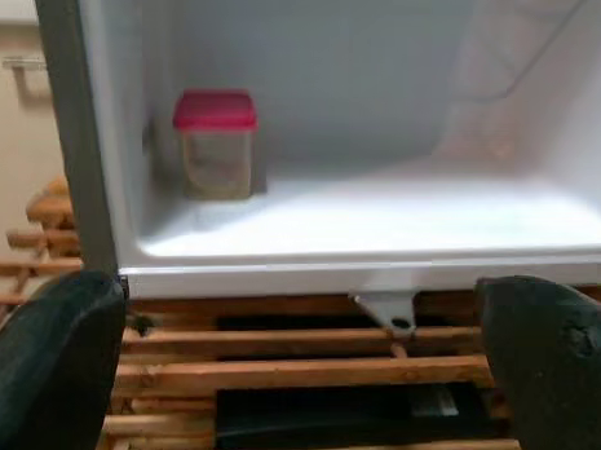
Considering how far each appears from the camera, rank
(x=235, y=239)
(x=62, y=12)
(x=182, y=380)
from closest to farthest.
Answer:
(x=62, y=12) < (x=182, y=380) < (x=235, y=239)

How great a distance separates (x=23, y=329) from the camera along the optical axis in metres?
0.07

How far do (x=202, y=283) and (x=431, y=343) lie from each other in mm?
157

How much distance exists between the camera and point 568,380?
0.07 metres

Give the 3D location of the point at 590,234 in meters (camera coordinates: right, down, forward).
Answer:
(0.207, 0.007, 0.390)

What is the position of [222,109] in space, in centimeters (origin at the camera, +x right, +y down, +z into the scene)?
(-5.9, -8.7, 39.4)

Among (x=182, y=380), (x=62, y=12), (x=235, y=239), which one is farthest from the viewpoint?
(x=235, y=239)

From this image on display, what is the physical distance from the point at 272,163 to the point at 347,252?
15.5 centimetres

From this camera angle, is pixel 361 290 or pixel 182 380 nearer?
pixel 182 380

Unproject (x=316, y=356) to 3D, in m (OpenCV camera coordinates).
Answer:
(0.010, 0.085, 0.341)

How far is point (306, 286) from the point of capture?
363mm

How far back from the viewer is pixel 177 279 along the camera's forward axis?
0.34 m

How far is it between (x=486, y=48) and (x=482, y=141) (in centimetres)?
8.6

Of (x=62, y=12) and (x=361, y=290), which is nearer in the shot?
(x=62, y=12)

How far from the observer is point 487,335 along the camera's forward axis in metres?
0.10

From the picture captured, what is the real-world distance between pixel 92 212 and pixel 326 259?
0.512ft

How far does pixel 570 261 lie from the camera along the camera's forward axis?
37.7 centimetres

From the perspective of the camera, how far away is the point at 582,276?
1.258ft

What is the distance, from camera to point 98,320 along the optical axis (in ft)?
0.26

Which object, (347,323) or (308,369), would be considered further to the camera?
(347,323)

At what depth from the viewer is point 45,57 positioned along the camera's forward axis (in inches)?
10.82

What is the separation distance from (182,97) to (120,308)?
33.9 cm

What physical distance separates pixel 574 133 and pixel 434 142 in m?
0.13
